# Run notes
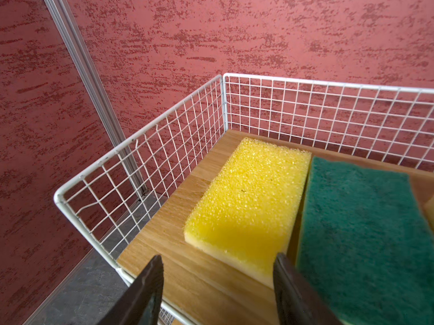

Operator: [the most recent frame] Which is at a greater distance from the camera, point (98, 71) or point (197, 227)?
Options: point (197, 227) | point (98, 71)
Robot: point (98, 71)
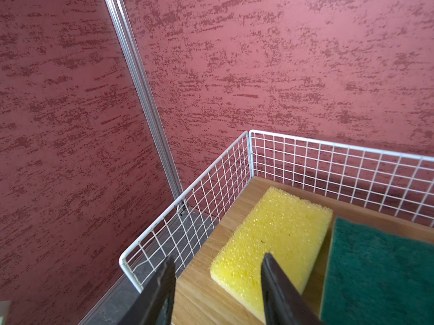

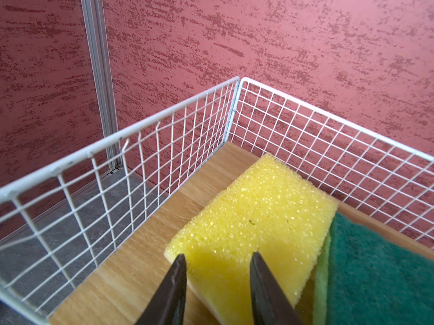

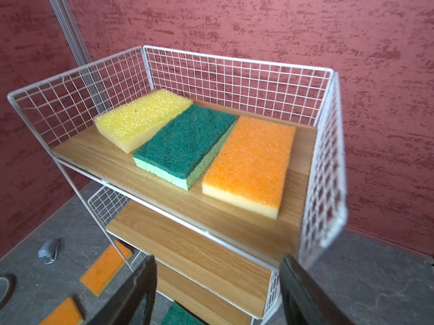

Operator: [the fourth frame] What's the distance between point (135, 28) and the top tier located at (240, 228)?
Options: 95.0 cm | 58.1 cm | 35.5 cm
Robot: 58.1 cm
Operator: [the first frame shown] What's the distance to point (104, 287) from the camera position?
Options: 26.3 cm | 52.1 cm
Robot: 52.1 cm
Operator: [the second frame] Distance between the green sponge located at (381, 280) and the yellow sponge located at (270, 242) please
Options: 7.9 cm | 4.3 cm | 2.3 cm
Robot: 7.9 cm
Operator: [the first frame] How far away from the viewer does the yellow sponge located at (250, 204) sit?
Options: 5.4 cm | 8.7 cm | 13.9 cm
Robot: 13.9 cm
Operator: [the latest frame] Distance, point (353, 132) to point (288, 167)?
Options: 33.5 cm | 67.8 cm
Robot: 33.5 cm
